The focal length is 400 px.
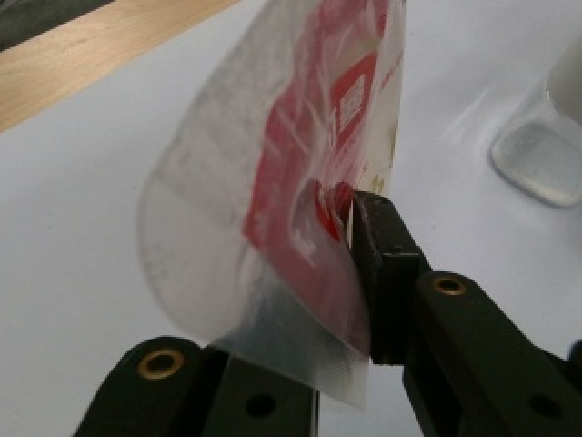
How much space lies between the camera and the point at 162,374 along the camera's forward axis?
59mm

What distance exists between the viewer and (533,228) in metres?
0.262

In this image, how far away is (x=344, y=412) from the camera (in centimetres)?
20.0

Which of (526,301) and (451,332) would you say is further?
(526,301)

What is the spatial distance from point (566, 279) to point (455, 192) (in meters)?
0.089

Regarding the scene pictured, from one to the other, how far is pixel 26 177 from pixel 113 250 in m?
0.074

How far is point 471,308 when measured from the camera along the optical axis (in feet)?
0.216

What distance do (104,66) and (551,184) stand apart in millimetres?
339

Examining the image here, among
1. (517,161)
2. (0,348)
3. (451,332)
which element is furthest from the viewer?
(517,161)

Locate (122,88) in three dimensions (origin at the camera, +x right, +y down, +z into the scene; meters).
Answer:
(-0.118, -0.092, 0.281)

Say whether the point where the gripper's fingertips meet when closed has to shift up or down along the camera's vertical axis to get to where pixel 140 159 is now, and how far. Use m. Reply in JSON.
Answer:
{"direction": "up", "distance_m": 0.040}

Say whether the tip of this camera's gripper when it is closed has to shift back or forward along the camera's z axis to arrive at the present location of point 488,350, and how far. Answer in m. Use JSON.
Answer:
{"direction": "back", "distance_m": 0.055}

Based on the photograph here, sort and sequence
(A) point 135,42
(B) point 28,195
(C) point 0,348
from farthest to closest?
(A) point 135,42 > (B) point 28,195 > (C) point 0,348

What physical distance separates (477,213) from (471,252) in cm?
3.0

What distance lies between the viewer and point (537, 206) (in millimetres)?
270

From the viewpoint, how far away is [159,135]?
0.870 ft

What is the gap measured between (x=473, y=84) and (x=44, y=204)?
32.4 cm

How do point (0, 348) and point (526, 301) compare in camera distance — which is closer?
point (0, 348)

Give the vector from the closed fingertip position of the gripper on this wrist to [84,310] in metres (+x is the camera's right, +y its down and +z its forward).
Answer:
(-0.122, 0.046, 0.098)

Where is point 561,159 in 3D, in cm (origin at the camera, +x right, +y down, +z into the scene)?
(16.9, -3.7, 24.0)

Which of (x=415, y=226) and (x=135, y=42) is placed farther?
(x=135, y=42)

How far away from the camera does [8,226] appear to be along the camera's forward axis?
226 mm

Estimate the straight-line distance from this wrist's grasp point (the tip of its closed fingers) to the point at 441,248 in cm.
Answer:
16.1

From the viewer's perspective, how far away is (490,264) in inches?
9.72

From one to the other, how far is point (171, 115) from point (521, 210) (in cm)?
25.0

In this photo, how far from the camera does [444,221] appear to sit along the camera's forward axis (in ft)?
0.847

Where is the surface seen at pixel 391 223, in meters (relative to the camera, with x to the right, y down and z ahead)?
(0.024, 0.001, 0.092)
